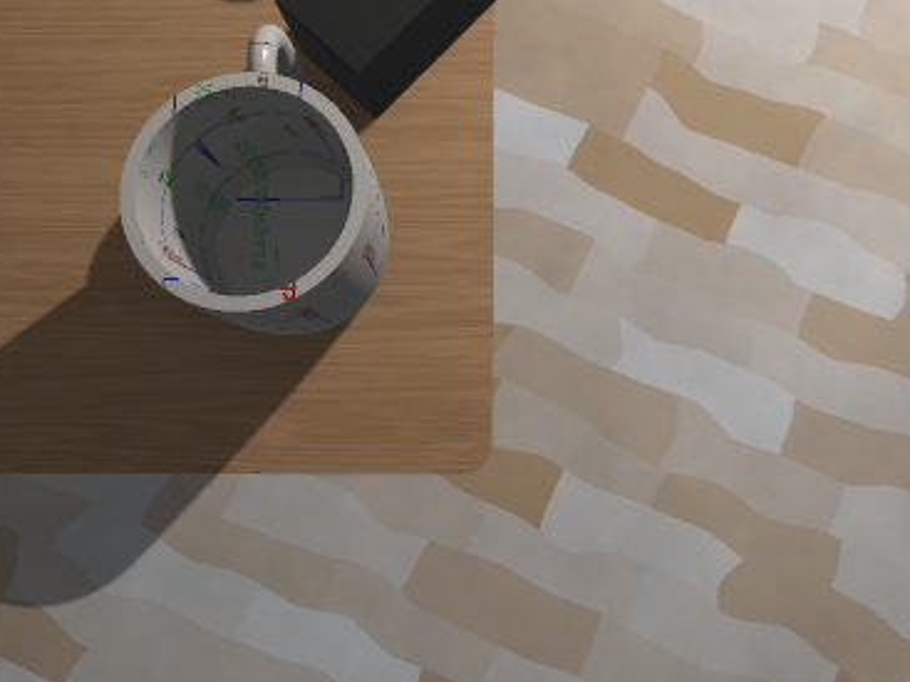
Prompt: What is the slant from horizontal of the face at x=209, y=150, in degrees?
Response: around 88°

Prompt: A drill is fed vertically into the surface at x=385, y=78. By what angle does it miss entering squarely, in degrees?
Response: around 90°

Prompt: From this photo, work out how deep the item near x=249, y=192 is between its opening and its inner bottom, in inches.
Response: around 2.9 inches

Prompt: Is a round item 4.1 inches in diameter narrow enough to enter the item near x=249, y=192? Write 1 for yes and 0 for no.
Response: 0

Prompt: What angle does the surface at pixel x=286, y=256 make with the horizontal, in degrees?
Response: around 0°

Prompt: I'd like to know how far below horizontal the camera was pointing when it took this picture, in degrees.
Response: around 80°

